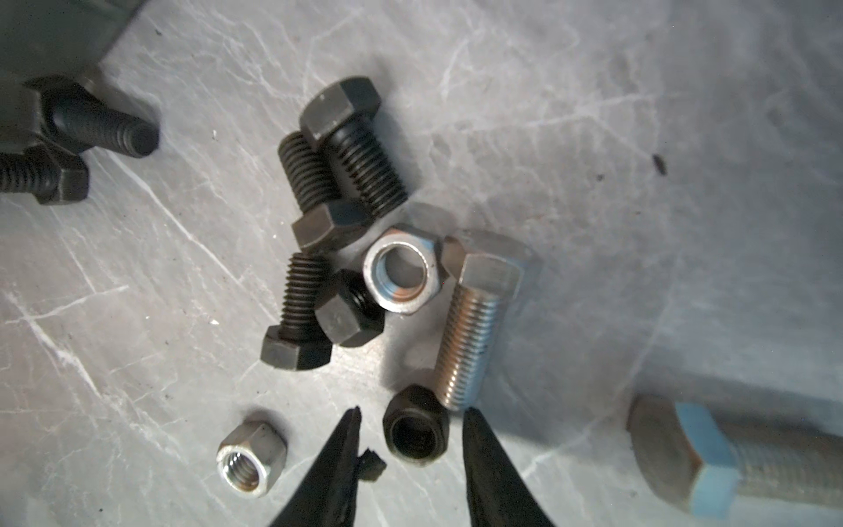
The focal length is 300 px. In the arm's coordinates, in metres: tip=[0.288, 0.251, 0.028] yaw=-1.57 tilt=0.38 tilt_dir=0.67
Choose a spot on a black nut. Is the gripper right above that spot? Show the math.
Black nut: pixel (417, 416)
Going straight down, the gripper lands at: (411, 417)
Error right in the image: about 0.002 m
Error up in the image: about 0.001 m
Image right, in the arm's axes = (cos(yaw), sin(yaw)) = (cos(-1.57), sin(-1.57)) = (0.001, -1.000)
Image up, in the arm's axes = (-sin(yaw), cos(yaw)) = (1.000, 0.001)
Move = error right * image right + error up * image up = 0.002 * (0.001, -1.000) + 0.001 * (1.000, 0.001) = (0.001, -0.002) m
Target = tip + move = (0.288, 0.251) + (0.001, -0.002) = (0.289, 0.249) m
Distance to move = sqrt(0.001^2 + (-0.002)^2) = 0.002 m
Lined up (within 0.02 m)? 0.002 < 0.02, so yes
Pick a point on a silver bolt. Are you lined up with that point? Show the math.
Silver bolt: pixel (490, 262)
Going straight down, the gripper lands at: (411, 417)
Error right in the image: about 0.023 m
Error up in the image: about 0.052 m
Image right, in the arm's axes = (cos(yaw), sin(yaw)) = (cos(-1.57), sin(-1.57)) = (0.001, -1.000)
Image up, in the arm's axes = (-sin(yaw), cos(yaw)) = (1.000, 0.001)
Move = error right * image right + error up * image up = 0.023 * (0.001, -1.000) + 0.052 * (1.000, 0.001) = (0.052, -0.023) m
Target = tip + move = (0.288, 0.251) + (0.052, -0.023) = (0.340, 0.228) m
Distance to move = sqrt(0.052^2 + (-0.023)^2) = 0.057 m
Lined up (within 0.02 m)? 0.057 >= 0.02, so no
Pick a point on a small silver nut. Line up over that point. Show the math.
Small silver nut: pixel (253, 449)
Going straight down, the gripper lands at: (411, 417)
Error right in the image: about -0.063 m
Error up in the image: about -0.023 m
Image right, in the arm's axes = (cos(yaw), sin(yaw)) = (cos(-1.57), sin(-1.57)) = (0.001, -1.000)
Image up, in the arm's axes = (-sin(yaw), cos(yaw)) = (1.000, 0.001)
Move = error right * image right + error up * image up = -0.063 * (0.001, -1.000) + (-0.023) * (1.000, 0.001) = (-0.023, 0.063) m
Target = tip + move = (0.288, 0.251) + (-0.023, 0.063) = (0.265, 0.314) m
Distance to move = sqrt((-0.023)^2 + 0.063^2) = 0.067 m
Lined up before moving (within 0.02 m)? 0.067 >= 0.02, so no
